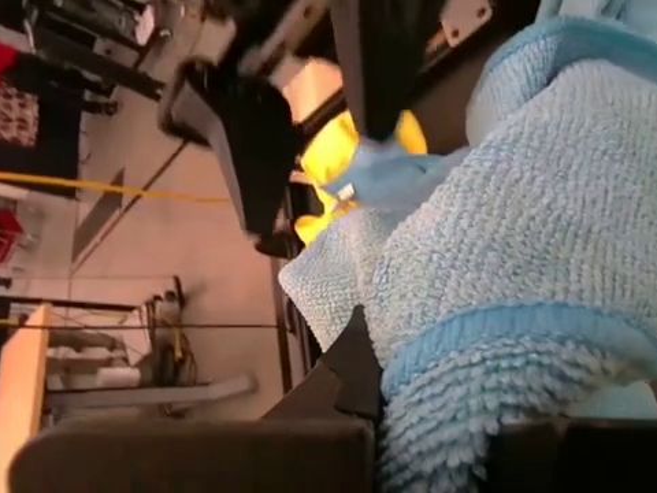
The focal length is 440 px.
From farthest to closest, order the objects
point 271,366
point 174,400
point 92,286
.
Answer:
point 92,286
point 174,400
point 271,366

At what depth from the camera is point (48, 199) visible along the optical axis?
568.6 centimetres

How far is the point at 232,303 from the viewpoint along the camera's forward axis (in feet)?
8.008

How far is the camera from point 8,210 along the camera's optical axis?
5.444m

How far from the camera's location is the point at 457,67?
45.5cm

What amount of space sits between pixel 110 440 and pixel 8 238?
6539 mm

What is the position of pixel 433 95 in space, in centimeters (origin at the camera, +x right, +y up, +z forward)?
(11.4, 16.4, 47.5)

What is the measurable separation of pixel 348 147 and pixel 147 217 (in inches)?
138.20

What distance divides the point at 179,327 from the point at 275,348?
96.5 centimetres

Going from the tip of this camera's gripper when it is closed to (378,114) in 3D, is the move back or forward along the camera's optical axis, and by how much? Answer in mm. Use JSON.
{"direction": "forward", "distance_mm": 23}

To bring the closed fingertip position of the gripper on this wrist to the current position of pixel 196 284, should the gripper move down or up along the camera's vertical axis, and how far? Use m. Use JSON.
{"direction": "down", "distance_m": 0.214}

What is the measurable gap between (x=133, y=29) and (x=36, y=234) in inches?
113.58

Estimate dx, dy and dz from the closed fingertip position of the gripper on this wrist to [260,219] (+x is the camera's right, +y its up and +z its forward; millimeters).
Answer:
(-44, 31, 77)

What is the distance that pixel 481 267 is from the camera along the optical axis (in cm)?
7.8

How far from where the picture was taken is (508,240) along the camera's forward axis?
0.261 feet

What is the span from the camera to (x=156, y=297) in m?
2.941

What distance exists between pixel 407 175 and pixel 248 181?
8.49 inches

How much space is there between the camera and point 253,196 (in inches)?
7.48

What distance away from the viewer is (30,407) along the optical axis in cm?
160.5

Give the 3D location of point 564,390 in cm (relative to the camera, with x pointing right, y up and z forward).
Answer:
(3.7, -2.2, 6.6)

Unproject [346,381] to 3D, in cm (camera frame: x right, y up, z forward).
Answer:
(0.3, -2.0, 6.6)

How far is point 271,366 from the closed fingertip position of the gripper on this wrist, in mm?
2069

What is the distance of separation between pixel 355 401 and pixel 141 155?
4.289m

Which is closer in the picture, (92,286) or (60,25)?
(60,25)

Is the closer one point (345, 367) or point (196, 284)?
point (345, 367)

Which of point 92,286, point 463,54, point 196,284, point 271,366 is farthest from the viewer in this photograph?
point 92,286

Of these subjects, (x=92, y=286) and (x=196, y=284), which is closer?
(x=196, y=284)
